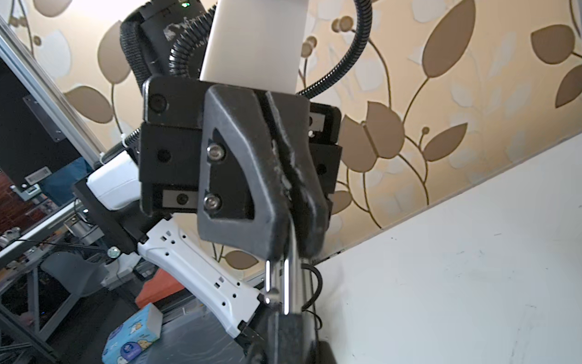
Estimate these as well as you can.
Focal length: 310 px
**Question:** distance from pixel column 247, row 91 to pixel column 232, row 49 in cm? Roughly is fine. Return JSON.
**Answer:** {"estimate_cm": 3}

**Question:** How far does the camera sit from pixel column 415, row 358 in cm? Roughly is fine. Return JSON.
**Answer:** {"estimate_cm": 45}

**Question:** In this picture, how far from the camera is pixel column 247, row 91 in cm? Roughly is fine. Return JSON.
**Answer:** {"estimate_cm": 13}

